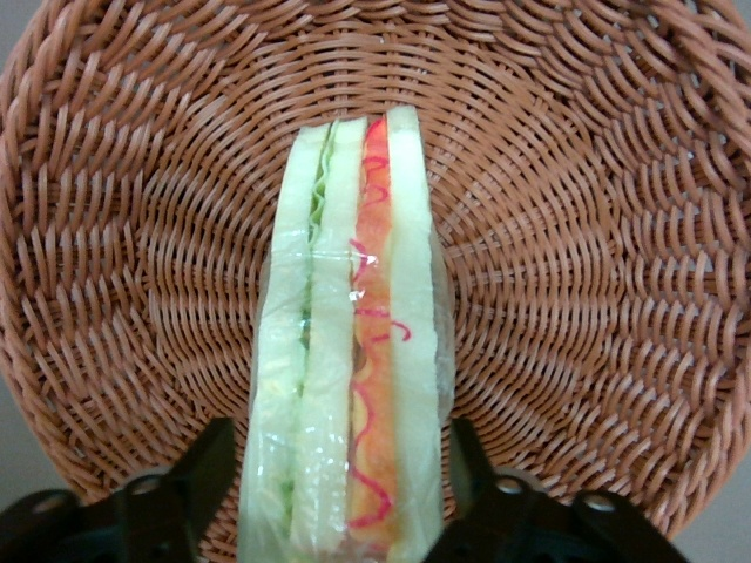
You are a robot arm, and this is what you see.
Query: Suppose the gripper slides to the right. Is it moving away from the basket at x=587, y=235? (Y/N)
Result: N.
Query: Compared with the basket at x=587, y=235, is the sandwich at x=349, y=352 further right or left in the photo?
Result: left
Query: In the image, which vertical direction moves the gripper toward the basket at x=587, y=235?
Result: up
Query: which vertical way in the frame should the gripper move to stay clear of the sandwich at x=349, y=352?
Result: down
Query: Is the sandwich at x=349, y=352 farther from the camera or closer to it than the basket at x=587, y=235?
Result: closer
